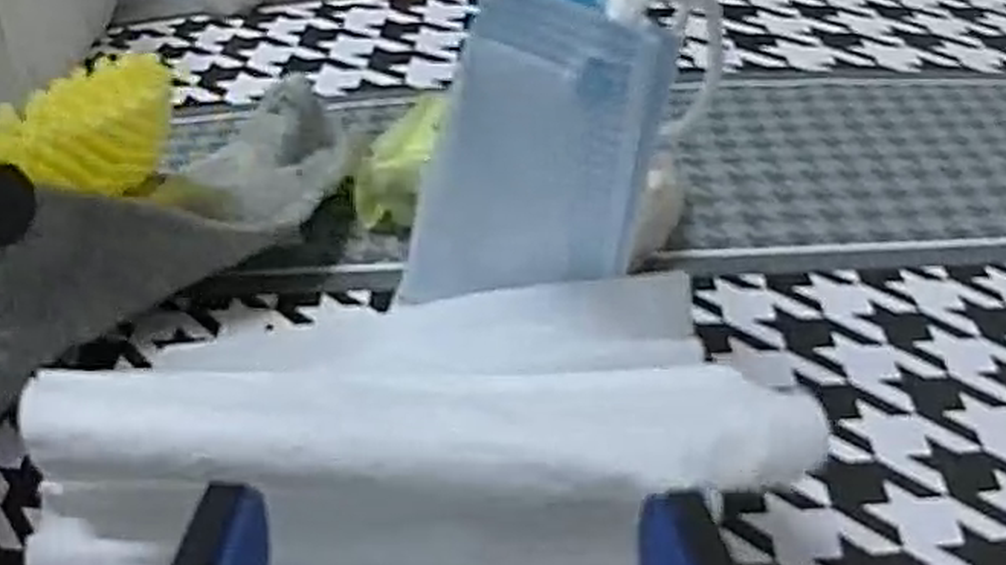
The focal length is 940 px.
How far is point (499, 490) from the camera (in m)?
0.129
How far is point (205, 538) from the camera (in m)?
0.100
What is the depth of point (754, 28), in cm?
35.4
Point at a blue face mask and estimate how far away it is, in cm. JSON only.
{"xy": [564, 87], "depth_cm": 15.8}
